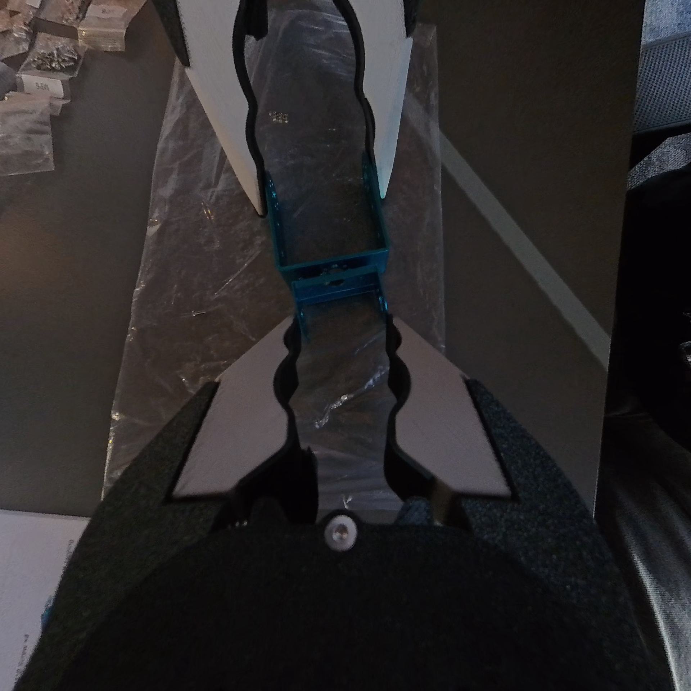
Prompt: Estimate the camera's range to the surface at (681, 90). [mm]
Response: Approx. 269 mm.

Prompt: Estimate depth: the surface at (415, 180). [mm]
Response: Approx. 174 mm.

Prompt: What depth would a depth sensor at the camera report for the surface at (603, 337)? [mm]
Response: Approx. 153 mm.

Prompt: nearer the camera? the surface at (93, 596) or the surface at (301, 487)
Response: The surface at (93, 596).

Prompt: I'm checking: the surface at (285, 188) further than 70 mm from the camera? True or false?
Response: True.

